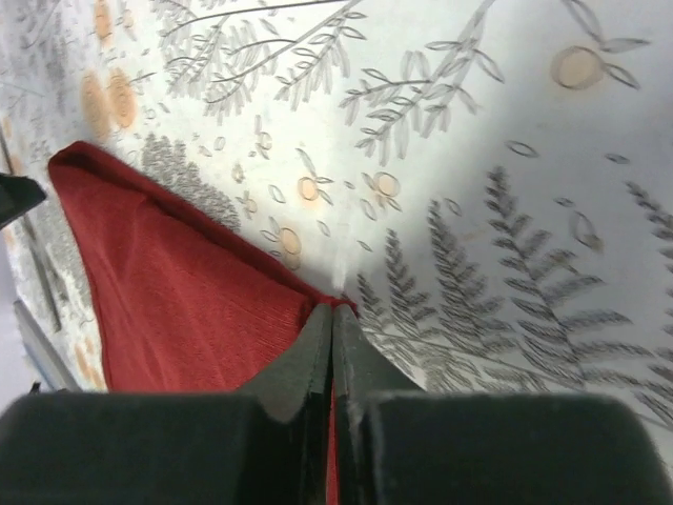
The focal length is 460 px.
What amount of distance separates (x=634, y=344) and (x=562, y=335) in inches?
0.59

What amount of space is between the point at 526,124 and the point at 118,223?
0.217m

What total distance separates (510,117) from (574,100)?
0.045ft

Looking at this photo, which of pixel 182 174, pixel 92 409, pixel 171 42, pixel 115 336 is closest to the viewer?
pixel 92 409

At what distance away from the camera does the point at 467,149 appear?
0.368 ft

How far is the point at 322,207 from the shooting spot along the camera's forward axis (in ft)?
0.505

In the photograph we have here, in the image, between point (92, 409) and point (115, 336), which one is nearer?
point (92, 409)

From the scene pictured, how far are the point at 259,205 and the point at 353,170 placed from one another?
0.174 ft

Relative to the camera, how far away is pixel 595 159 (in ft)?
0.306

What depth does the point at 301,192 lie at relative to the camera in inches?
6.26

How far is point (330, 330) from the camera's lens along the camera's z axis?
11.8 cm

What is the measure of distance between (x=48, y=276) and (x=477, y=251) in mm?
484

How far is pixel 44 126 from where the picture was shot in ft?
1.133

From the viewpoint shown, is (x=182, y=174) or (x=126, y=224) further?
(x=126, y=224)

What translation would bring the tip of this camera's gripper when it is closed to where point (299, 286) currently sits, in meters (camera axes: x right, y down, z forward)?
(-0.013, -0.007, 0.021)

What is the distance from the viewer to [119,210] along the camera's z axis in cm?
24.4

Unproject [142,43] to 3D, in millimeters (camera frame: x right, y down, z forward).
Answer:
(-90, -96, 209)

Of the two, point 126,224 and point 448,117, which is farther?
point 126,224

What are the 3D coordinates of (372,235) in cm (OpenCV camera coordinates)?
(1.1, -0.5, 14.1)

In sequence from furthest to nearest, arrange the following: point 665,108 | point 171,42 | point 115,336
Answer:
point 115,336 → point 171,42 → point 665,108

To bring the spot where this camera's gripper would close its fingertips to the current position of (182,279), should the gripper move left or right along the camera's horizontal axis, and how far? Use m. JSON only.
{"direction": "left", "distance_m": 0.069}

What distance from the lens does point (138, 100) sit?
0.226 m

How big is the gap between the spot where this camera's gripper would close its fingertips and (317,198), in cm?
3.9

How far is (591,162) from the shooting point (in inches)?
3.70

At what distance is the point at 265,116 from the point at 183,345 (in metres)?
0.129

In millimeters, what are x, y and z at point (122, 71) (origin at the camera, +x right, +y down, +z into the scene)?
(-109, -92, 230)

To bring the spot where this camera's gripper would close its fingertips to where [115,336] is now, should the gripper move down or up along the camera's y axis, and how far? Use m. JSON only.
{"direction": "down", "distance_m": 0.041}
